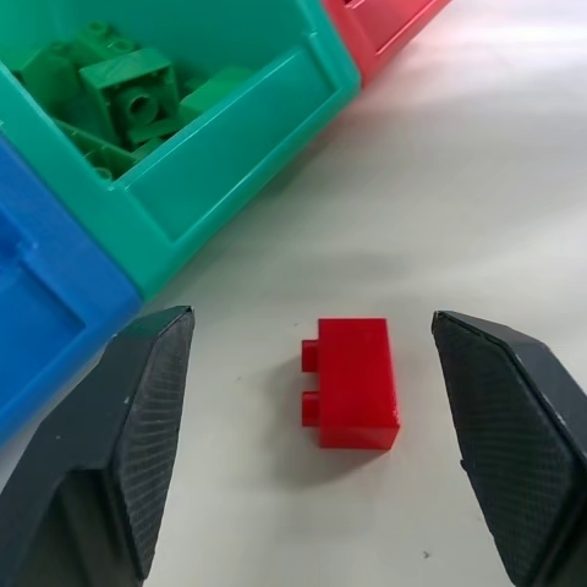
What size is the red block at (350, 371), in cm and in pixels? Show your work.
Actual span: about 3.5 cm
Endpoints: (350, 318), (350, 449)
Apparent span = 449 - 318 = 131 px
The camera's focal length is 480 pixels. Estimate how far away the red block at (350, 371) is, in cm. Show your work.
Depth = focal length * actual span / apparent span = 480 * 3.5 / 131 = 12.8 cm
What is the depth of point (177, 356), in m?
0.098
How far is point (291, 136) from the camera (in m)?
0.165
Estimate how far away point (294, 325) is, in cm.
15.6
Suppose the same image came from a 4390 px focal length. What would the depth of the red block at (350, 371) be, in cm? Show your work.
Depth = focal length * actual span / apparent span = 4390 * 3.5 / 131 = 117.3 cm
